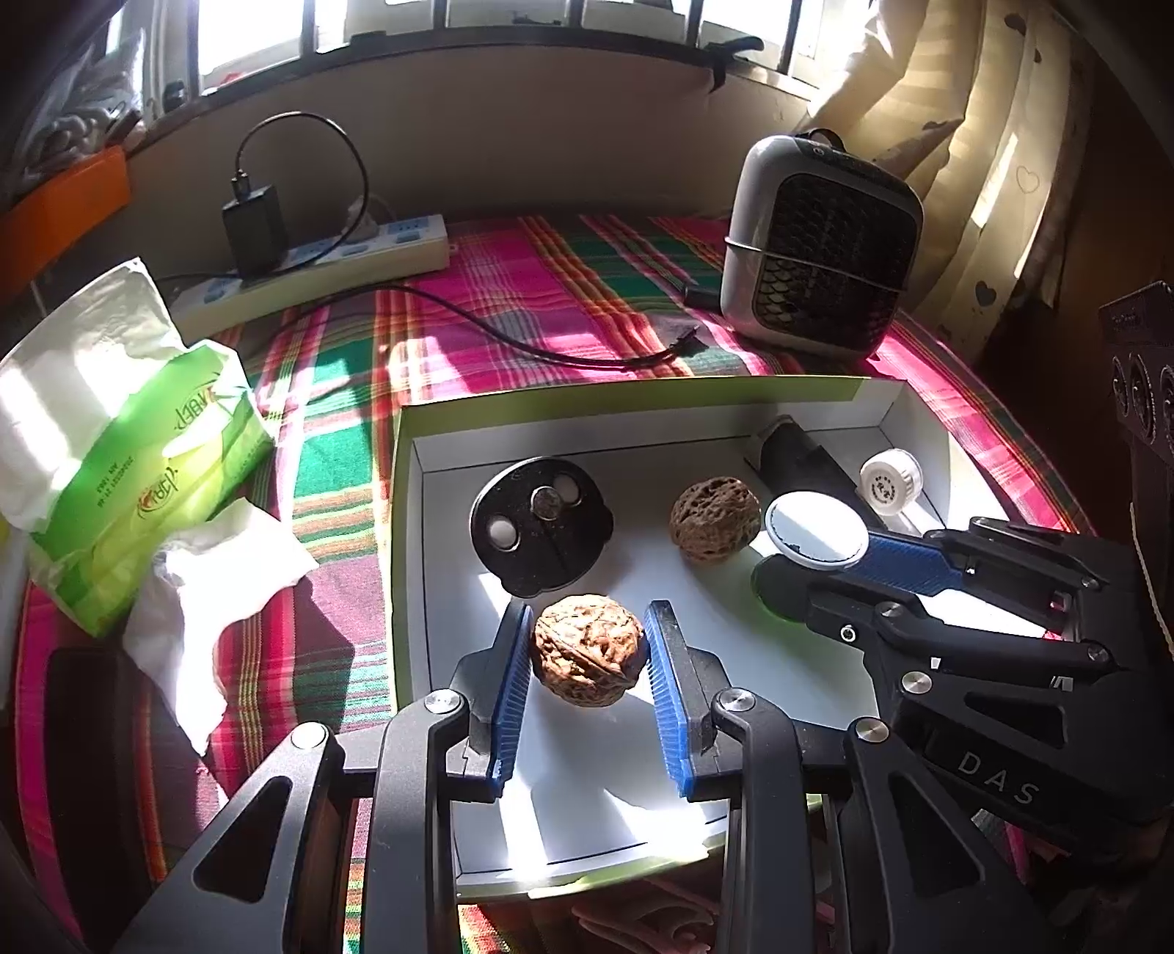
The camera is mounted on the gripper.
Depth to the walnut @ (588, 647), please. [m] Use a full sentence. From the lens, the walnut @ (588, 647) is about 0.103 metres away.
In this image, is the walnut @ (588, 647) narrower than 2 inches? Yes
